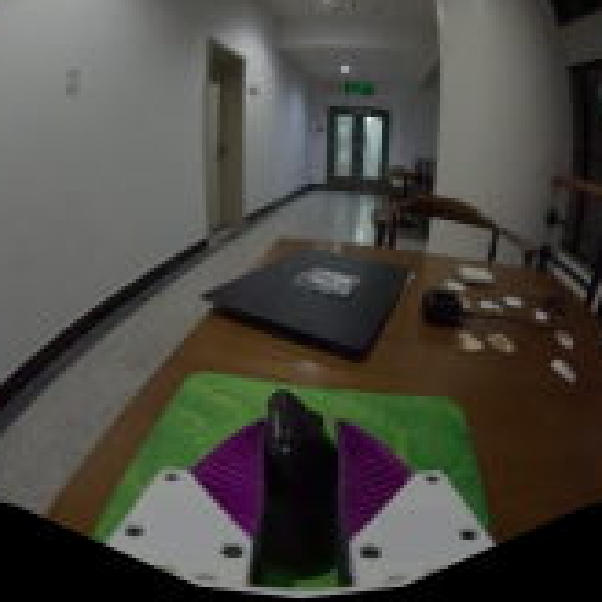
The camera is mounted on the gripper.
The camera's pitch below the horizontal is 26°.
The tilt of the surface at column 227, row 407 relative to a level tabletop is 0°.
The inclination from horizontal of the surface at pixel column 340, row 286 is 3°.
